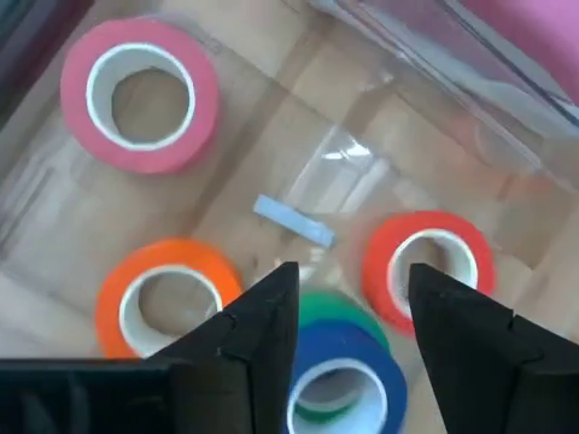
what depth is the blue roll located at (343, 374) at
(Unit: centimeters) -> Maybe 16.7 cm.
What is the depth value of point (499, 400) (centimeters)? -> About 6.1 cm from the camera.
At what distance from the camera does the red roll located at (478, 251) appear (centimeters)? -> Around 18.9 cm.
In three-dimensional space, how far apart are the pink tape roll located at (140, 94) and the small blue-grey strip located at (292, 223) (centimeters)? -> 9.5 cm or so.
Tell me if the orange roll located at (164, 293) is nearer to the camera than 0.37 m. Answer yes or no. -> Yes.
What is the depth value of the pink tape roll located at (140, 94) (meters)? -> Roughly 0.191 m from the viewpoint.
